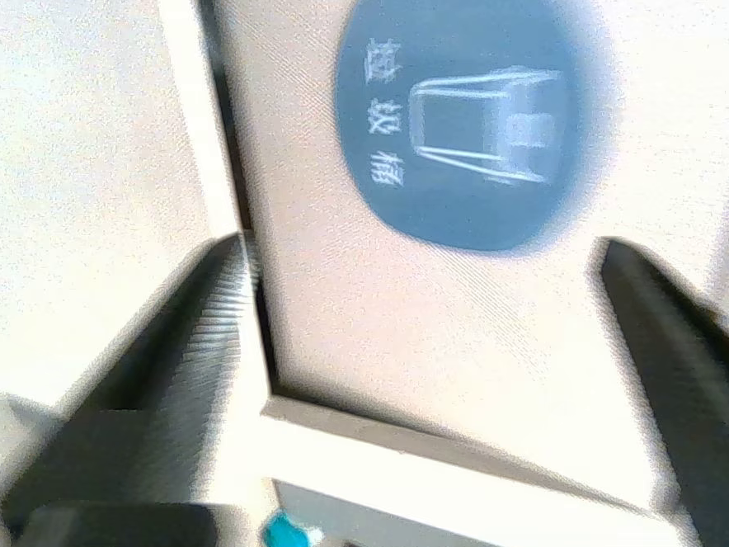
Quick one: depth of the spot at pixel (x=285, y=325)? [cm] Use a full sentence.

The spot at pixel (x=285, y=325) has a depth from the camera of 25.3cm.

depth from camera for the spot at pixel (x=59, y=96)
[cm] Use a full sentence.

The depth of the spot at pixel (x=59, y=96) is 19.8cm.

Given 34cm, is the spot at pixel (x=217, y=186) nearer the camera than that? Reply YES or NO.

YES

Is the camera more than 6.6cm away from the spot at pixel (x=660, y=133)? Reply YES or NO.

YES

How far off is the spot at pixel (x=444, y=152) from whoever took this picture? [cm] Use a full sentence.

Seen from the camera, the spot at pixel (x=444, y=152) lies at a depth of 16.6cm.

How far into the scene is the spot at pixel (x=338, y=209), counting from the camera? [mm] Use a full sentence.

The estimated depth of the spot at pixel (x=338, y=209) from the camera is 198mm.

